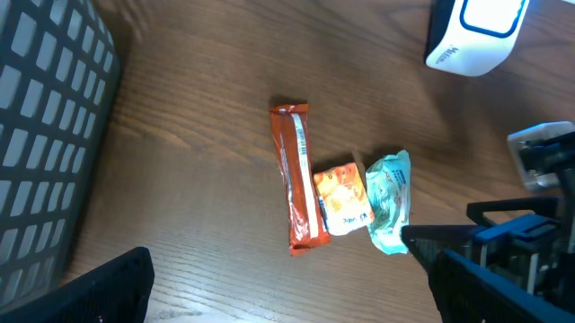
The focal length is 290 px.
- Depth of the surface at column 40, row 115 from the viewer? I need it in mm. Reply in plain English.
- That's 215 millimeters.
- Which object has the greater depth, the surface at column 169, row 302 or the surface at column 547, row 200? Reply in plain English.
- The surface at column 169, row 302 is further away.
- How far is the surface at column 48, row 75 from where the picture was taken? I need it in mm. Reply in plain English.
- Its depth is about 215 millimeters.
